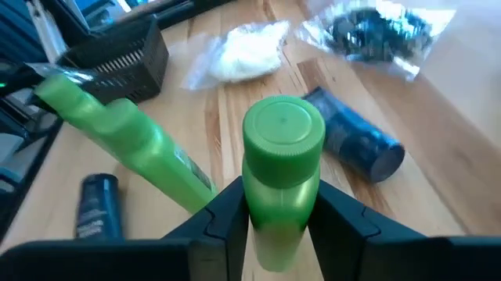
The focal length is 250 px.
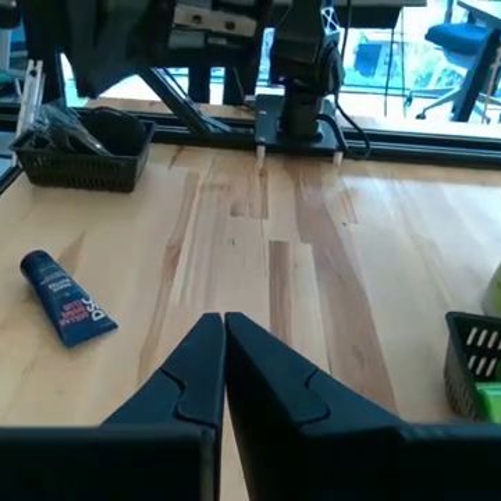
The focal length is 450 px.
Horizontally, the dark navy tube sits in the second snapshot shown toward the left.
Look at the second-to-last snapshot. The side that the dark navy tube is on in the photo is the right.
